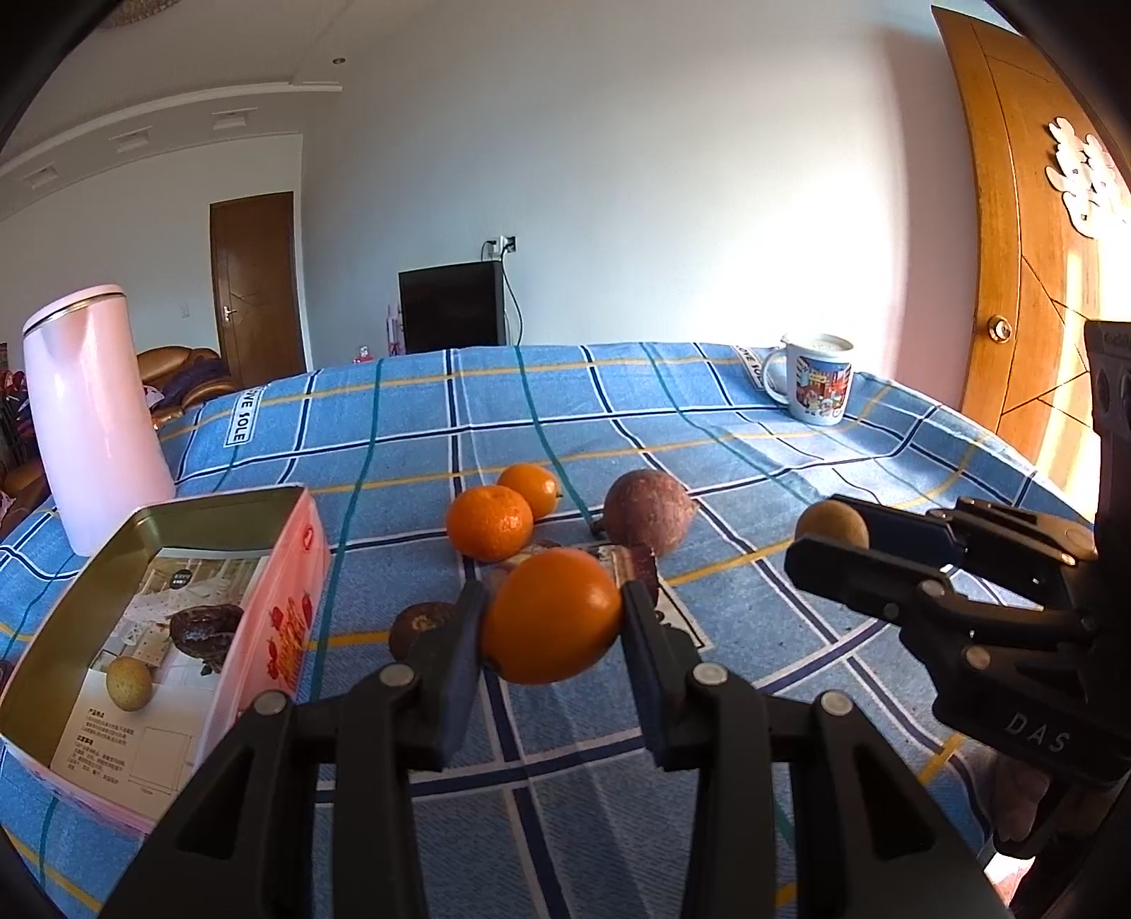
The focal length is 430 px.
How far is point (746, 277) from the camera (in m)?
1.089
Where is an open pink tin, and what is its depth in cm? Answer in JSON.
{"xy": [283, 587], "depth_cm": 15.8}
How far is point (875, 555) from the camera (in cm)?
9.5
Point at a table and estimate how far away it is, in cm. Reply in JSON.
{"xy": [813, 453], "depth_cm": 36.2}
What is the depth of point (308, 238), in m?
3.148
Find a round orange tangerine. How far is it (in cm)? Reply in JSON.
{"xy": [552, 616], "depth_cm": 10.0}
